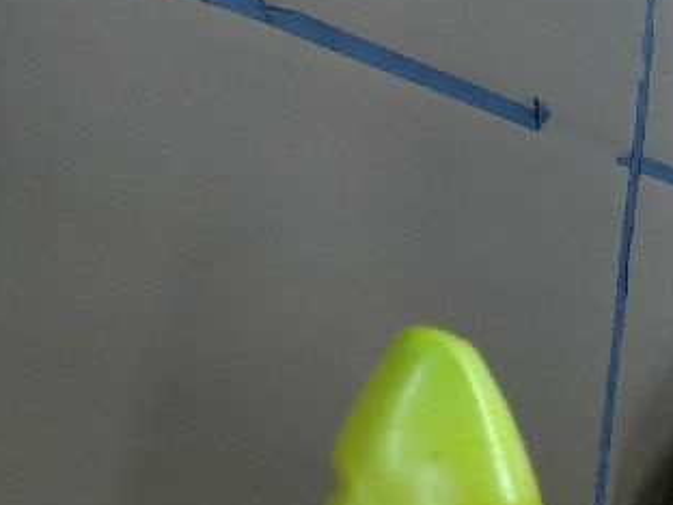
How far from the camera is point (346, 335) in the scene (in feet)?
1.346

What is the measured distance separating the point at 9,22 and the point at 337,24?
0.459ft

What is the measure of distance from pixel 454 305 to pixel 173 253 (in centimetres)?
15.3

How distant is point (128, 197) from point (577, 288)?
26.8 cm

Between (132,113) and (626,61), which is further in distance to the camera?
(626,61)

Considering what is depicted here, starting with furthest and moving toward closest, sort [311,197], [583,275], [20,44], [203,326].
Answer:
[583,275]
[311,197]
[203,326]
[20,44]

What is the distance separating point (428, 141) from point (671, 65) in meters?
0.213

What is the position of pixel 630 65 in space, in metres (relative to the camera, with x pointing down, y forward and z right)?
(-0.102, 0.547, 0.160)

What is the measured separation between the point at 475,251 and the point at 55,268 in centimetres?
21.0

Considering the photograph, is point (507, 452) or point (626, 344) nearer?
point (507, 452)

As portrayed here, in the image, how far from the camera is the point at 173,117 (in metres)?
0.347

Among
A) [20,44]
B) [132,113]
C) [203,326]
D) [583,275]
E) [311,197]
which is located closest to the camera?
[20,44]

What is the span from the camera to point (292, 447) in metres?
0.393

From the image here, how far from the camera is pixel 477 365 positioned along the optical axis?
240 mm

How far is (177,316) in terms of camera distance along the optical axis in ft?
1.160

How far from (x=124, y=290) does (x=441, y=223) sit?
0.162 meters

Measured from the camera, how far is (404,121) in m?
0.427

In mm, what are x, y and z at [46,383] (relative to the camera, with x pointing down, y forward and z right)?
(42, 321, -92)

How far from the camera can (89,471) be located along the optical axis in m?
0.333

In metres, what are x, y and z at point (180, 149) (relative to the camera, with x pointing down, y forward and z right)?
(-0.036, 0.350, -0.055)

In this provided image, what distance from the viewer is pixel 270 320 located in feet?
1.254

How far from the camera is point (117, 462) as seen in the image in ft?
1.115
